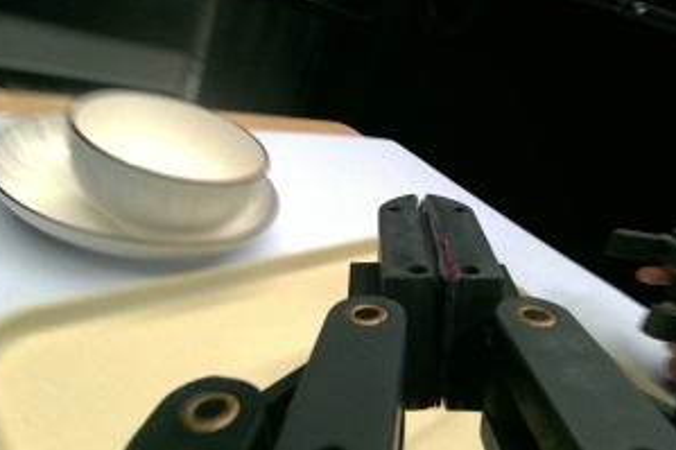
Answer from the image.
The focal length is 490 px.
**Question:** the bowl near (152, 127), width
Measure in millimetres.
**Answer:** 113 mm

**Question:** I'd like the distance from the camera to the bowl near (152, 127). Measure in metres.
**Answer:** 0.336 m

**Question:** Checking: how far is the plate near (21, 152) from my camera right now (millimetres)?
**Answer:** 318 mm

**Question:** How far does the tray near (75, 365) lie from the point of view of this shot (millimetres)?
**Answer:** 224 mm

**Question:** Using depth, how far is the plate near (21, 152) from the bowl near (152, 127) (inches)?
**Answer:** 3.3 in

